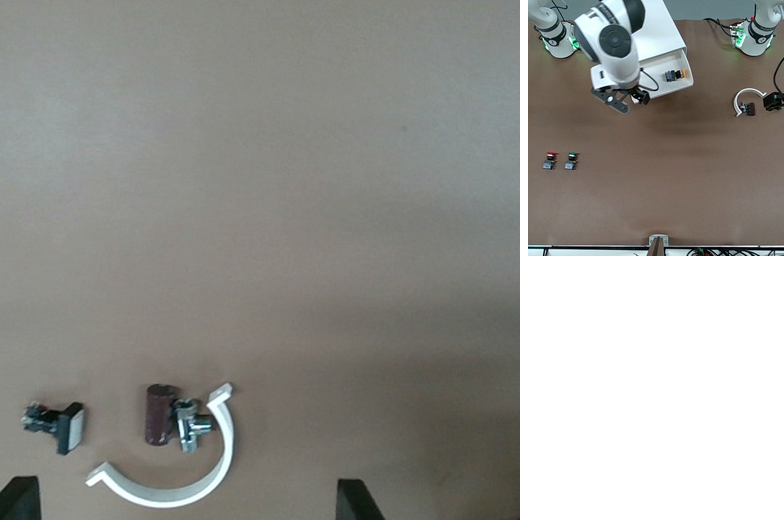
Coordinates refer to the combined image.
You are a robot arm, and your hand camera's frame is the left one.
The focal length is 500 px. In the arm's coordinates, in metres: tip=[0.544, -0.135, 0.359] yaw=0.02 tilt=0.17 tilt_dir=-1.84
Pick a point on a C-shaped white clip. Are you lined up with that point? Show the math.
C-shaped white clip: at (168, 497)
Going straight down, the gripper lands at: (226, 288)
Gap right in the image ≈ -0.068 m
Gap up in the image ≈ -0.242 m
Image right, in the arm's axes = (cos(yaw), sin(yaw)) = (cos(0.02), sin(0.02)) = (1.000, 0.020)
Image up, in the arm's axes = (-sin(yaw), cos(yaw)) = (-0.020, 1.000)
Move = gap right × image right + gap up × image up = -0.068 × (1.000, 0.020) + (-0.242) × (-0.020, 1.000) = (-0.063, -0.243) m
Target = tip + move = (0.544, -0.135) + (-0.063, -0.243) = (0.481, -0.378) m
Distance to move = √((-0.063)² + (-0.243)²) = 0.251 m
Lined up (within 0.02 m)? 0.251 ≥ 0.02, so no
